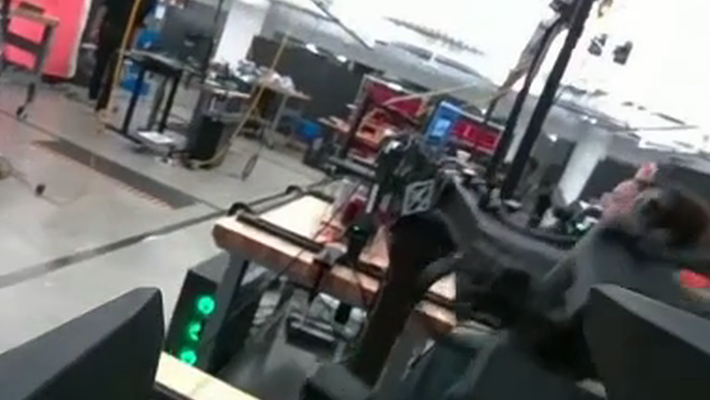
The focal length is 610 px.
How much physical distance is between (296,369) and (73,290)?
3.959 ft

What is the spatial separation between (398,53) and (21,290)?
3703mm

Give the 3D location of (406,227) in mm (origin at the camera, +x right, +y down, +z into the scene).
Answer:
(53, 29, 639)

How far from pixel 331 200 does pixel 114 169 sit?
3.015 m

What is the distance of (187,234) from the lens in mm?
4315

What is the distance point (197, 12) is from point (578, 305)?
18.770ft

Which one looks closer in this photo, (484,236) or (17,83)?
(484,236)

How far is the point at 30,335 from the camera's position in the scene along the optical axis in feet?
8.045

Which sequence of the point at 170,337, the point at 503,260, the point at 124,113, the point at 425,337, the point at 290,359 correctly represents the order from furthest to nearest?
1. the point at 124,113
2. the point at 290,359
3. the point at 170,337
4. the point at 425,337
5. the point at 503,260

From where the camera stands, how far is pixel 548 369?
288 millimetres

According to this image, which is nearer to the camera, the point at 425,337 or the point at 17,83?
the point at 425,337

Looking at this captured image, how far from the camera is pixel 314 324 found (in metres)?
2.845

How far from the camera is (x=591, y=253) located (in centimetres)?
30.6

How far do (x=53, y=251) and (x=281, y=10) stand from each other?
122.50 inches

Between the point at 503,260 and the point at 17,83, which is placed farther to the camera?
the point at 17,83

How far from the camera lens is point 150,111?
230.08 inches

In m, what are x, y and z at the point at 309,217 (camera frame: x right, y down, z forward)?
(-0.178, 0.069, 2.313)

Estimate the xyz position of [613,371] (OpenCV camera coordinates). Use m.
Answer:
(0.042, 0.028, 0.099)

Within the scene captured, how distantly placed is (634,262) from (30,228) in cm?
372.0

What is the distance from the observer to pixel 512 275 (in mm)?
364

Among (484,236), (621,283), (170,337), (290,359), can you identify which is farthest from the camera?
(290,359)

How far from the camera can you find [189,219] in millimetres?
4569

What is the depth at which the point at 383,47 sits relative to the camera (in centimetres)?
539.2
